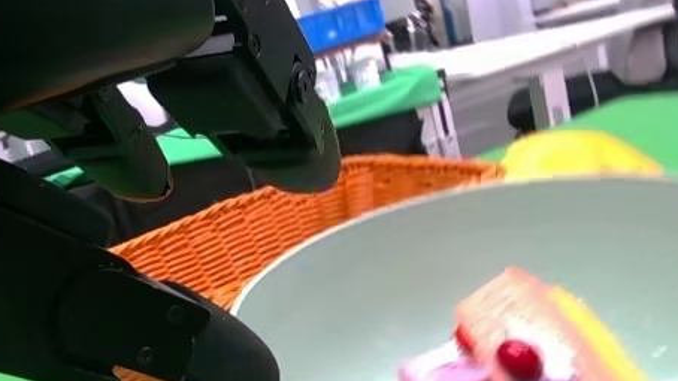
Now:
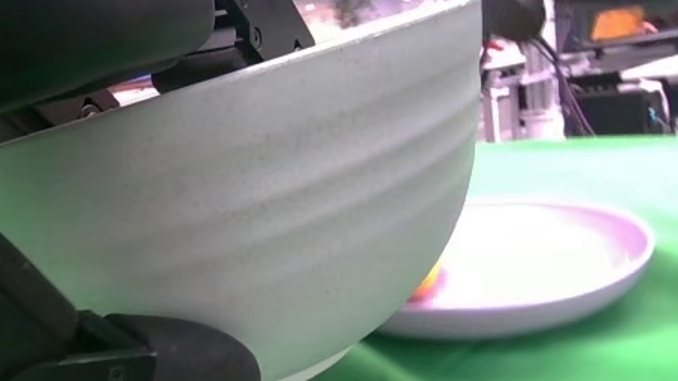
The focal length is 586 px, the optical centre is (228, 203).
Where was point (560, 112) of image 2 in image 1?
out of view
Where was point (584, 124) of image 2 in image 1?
out of view
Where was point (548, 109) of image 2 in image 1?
out of view
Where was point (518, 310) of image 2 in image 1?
out of view
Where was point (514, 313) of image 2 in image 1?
out of view
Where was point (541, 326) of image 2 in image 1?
out of view
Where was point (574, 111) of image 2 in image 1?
out of view
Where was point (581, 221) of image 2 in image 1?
out of view
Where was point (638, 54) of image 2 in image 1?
out of view
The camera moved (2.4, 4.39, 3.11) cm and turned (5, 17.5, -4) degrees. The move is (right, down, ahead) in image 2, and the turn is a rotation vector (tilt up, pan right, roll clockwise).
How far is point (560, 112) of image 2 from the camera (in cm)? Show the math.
Match in image 1: out of view, so can't triangulate
Depth by eye ≈ 263.2 cm
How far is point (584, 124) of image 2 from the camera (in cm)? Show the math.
Match in image 1: out of view, so can't triangulate
Depth by eye ≈ 262.6 cm
